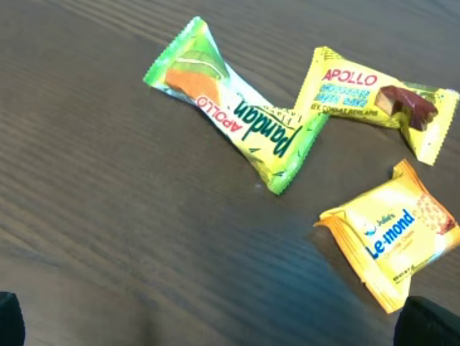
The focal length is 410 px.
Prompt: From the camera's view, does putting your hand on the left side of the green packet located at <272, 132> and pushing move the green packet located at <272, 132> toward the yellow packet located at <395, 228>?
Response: Yes.

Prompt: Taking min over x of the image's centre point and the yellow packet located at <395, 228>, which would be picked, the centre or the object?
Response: The centre.

